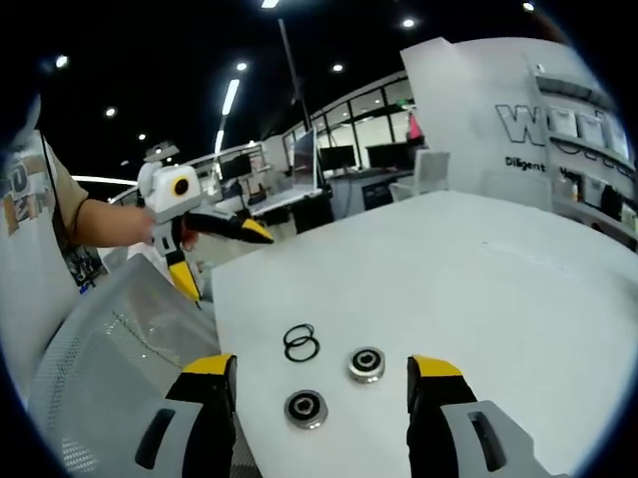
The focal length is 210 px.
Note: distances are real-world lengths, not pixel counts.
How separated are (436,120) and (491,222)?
2.005 m

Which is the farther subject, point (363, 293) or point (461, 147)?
point (461, 147)

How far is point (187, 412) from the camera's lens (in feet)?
0.141

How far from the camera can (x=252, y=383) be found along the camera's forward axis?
0.668 ft

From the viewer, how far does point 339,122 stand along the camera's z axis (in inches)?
158.66

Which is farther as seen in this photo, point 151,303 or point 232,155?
point 232,155

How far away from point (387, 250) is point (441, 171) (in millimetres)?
1547

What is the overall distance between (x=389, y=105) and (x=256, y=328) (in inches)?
150.36

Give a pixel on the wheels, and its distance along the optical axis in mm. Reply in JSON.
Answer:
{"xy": [304, 407], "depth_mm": 152}

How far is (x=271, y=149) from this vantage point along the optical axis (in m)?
4.610

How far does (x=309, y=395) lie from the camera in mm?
166

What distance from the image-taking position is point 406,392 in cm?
16.1

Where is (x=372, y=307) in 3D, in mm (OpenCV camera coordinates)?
(81, 104, 304)

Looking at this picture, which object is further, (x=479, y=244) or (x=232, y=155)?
(x=232, y=155)

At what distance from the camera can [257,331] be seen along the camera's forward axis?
0.971ft

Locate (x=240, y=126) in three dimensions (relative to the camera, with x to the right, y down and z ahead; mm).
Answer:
(-1726, -2530, 4011)

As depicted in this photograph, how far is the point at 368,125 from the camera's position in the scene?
3.515 meters

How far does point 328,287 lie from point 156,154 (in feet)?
15.911
